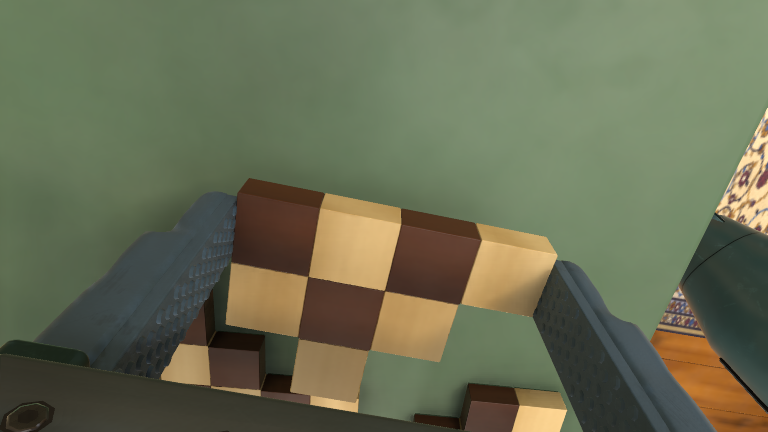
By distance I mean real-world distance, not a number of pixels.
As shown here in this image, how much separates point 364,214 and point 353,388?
6.5 centimetres

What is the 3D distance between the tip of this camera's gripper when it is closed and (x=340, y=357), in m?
0.040

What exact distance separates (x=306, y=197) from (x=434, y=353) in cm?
6.6

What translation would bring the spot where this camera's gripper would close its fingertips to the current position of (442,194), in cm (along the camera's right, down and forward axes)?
(2.2, -2.1, 5.5)

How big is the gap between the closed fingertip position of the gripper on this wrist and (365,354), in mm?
36

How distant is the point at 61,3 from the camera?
18.0cm

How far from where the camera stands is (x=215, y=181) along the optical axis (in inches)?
8.15

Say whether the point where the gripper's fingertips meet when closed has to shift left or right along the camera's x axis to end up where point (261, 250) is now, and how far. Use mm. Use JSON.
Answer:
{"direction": "left", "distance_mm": 39}

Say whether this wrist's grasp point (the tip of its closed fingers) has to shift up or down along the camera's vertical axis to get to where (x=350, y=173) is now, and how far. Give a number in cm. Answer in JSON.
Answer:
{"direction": "up", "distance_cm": 3.0}

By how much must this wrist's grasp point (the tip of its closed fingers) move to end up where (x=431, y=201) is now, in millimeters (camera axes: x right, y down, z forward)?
(18, -18, 57)

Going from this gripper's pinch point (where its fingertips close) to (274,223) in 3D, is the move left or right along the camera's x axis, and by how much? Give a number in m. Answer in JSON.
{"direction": "left", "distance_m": 0.034}

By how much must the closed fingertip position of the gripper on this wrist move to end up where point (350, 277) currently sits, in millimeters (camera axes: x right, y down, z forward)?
(-13, 7, -2)

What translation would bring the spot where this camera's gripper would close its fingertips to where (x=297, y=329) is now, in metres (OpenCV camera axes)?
(-0.030, 0.024, 0.006)

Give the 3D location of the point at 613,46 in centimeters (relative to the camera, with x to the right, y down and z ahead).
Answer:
(8.5, -6.3, 18.2)

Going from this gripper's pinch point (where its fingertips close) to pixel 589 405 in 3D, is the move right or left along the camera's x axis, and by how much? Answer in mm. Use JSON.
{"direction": "right", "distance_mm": 45}

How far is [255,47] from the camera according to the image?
0.606ft

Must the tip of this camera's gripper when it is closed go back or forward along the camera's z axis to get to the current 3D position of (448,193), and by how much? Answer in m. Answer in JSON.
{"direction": "forward", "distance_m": 0.055}

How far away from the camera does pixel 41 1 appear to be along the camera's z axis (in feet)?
0.589

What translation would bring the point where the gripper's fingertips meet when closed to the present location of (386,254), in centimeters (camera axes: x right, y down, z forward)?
(-0.2, -0.1, -0.6)

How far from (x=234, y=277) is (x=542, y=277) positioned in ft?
0.308
